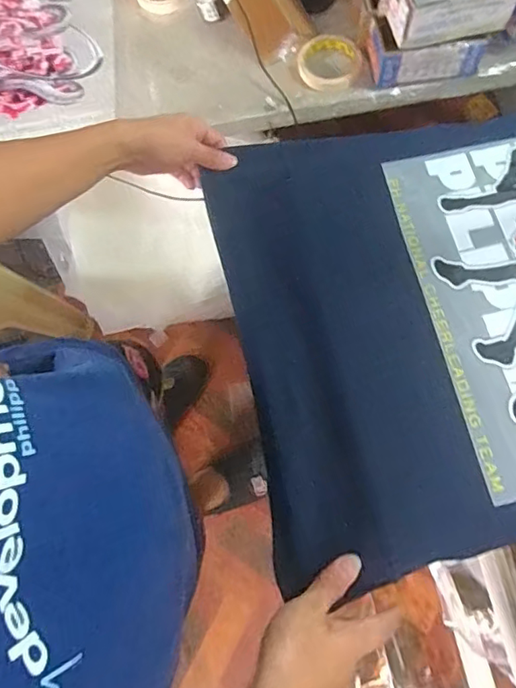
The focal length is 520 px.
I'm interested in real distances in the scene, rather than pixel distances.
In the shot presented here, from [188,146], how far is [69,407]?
31.7 cm

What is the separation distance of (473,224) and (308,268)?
188 mm

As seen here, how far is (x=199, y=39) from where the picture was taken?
2.516ft

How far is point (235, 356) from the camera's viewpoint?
1427 millimetres

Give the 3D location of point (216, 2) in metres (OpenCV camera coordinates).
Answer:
(-0.066, -0.559, 0.743)

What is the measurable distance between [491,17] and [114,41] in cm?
58.2

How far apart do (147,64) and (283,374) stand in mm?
545

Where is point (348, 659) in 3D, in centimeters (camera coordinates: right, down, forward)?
(7.1, 22.2, 44.8)

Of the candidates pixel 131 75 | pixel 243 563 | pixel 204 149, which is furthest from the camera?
pixel 243 563

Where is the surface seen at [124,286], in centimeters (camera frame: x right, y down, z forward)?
(-26.4, -14.0, 105.9)

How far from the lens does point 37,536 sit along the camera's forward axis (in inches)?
10.96

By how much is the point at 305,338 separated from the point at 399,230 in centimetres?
16.1

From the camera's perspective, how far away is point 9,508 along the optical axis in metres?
0.26

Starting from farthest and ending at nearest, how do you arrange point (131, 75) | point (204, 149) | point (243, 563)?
point (243, 563) → point (131, 75) → point (204, 149)

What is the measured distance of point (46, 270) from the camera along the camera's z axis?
1577 millimetres

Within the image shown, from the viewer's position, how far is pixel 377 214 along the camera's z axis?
1.814 feet

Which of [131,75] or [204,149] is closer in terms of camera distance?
[204,149]

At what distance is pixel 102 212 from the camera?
41.99 inches

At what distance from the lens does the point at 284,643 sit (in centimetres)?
44.8

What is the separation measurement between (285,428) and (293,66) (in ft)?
1.79

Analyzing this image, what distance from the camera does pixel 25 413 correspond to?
288 millimetres
